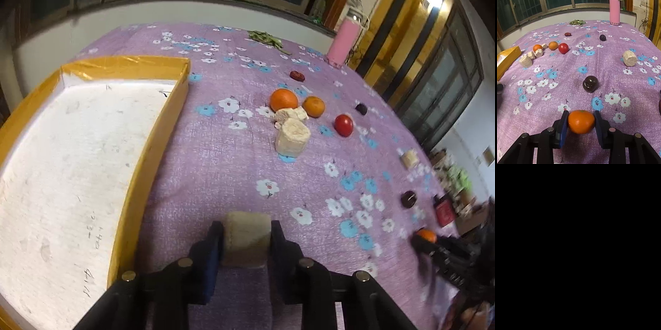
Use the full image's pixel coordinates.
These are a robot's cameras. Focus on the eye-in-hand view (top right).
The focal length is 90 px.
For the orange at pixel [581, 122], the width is 3.2 centimeters.
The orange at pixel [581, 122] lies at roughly 9.3 centimeters from the camera.
